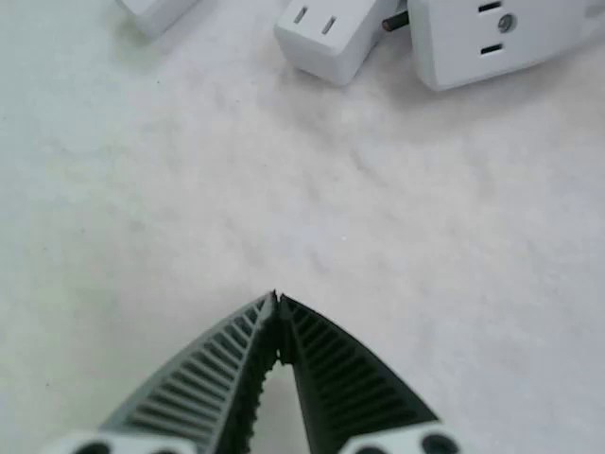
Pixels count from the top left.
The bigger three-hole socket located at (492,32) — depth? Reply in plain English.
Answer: The bigger three-hole socket located at (492,32) has a depth from the camera of 123 mm.
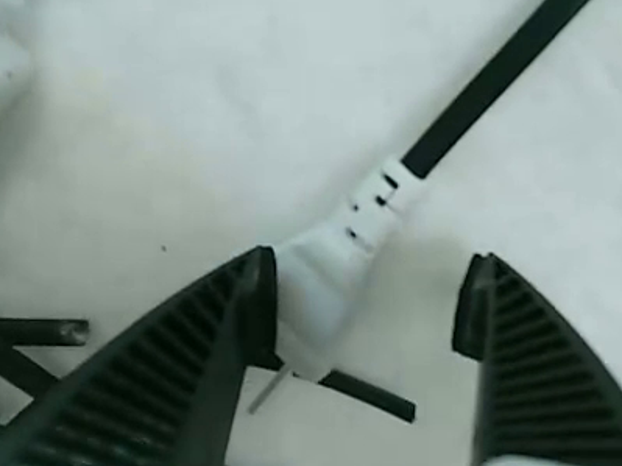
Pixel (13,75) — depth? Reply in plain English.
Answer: Pixel (13,75) has a depth from the camera of 122 mm.
